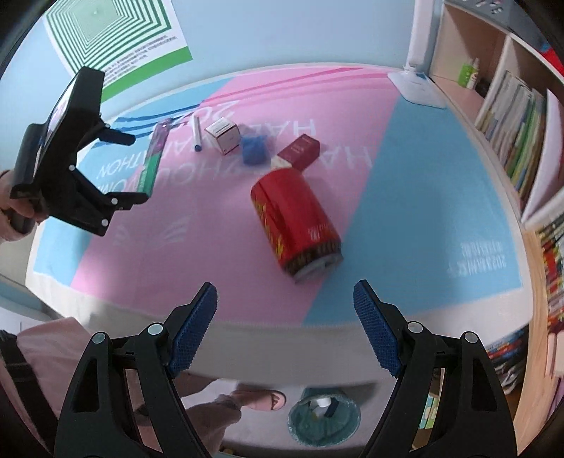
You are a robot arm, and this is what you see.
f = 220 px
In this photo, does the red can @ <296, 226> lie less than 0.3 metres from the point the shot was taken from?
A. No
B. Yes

B

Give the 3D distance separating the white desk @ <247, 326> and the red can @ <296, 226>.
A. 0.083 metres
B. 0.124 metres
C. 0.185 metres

B

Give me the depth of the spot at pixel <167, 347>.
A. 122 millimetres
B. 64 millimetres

B

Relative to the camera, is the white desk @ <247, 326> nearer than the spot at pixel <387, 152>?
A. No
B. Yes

B

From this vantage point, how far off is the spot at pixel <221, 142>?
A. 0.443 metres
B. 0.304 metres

B

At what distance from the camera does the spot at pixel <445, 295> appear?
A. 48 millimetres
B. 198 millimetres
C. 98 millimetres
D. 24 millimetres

B

